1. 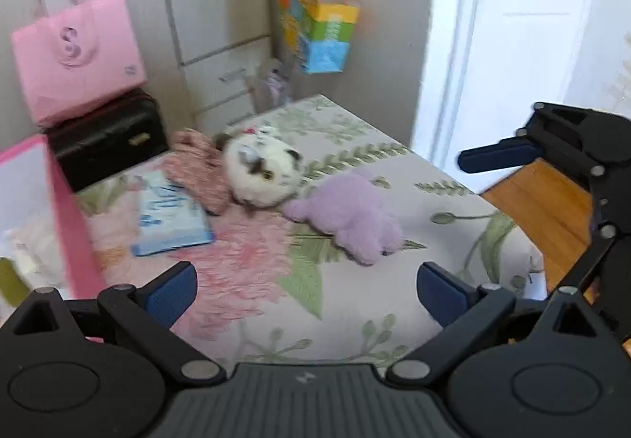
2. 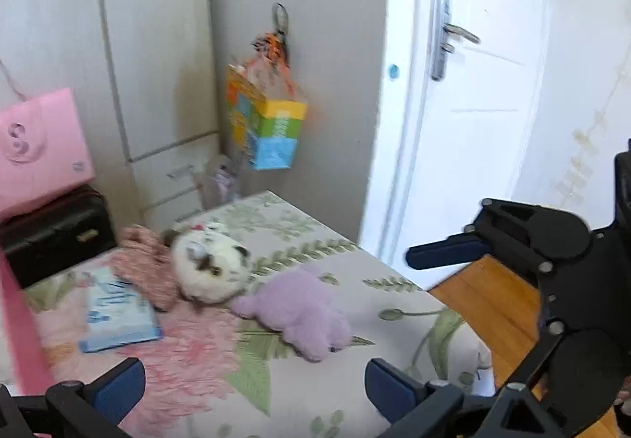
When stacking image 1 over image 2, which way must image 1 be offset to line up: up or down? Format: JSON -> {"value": "down"}
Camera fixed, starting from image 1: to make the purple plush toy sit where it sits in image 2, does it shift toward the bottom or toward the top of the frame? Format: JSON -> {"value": "toward the bottom"}
